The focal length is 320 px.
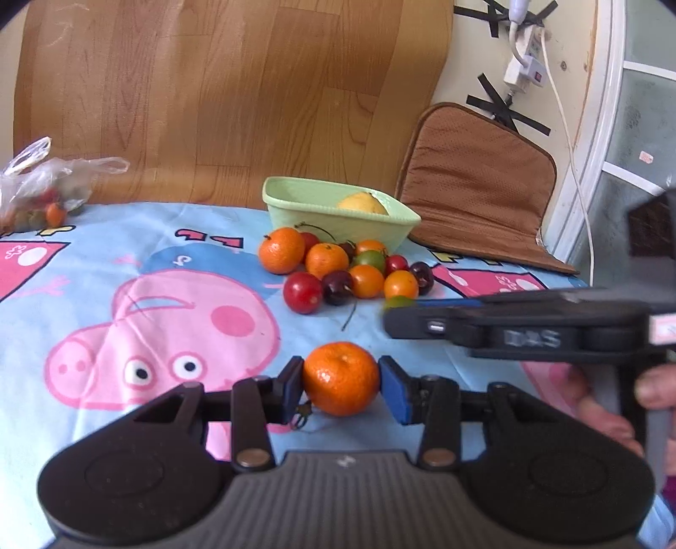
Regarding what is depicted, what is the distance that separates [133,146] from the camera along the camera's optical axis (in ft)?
1.196

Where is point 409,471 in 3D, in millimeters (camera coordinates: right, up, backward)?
(12, -35, -53)

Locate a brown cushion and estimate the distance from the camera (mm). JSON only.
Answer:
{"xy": [477, 182], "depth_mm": 508}

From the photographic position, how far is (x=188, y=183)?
0.414m

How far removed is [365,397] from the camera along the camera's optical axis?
0.131 m

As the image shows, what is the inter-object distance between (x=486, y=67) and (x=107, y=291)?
2.031ft

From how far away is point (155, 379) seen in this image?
142 millimetres

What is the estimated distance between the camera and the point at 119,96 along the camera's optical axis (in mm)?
310

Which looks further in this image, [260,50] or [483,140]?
[483,140]

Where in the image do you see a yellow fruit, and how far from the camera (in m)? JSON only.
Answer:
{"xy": [363, 204], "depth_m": 0.318}

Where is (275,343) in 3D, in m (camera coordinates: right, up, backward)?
(-0.045, -0.033, -0.192)

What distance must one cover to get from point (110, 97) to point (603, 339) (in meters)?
0.592

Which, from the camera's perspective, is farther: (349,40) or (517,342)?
(349,40)

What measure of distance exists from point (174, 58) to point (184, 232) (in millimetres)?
276

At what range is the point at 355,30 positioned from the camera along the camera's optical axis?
33.0 centimetres

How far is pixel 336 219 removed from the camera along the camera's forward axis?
0.294m

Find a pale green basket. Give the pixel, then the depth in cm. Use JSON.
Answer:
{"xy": [295, 207], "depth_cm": 27.7}

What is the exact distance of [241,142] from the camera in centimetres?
41.0

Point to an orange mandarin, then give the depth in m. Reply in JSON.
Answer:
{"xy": [340, 378], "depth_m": 0.129}

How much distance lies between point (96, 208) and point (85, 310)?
0.840 ft
